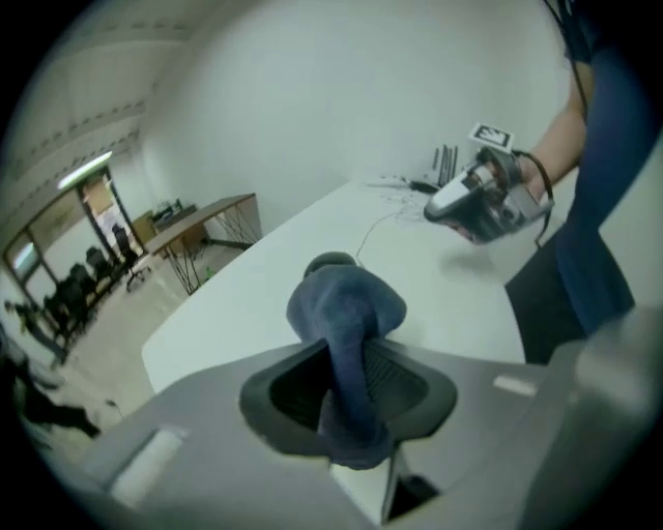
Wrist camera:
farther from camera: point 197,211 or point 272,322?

point 197,211

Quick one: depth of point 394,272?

around 26.5 centimeters

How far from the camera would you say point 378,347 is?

around 7.8 centimeters

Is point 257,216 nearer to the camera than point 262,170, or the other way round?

point 262,170

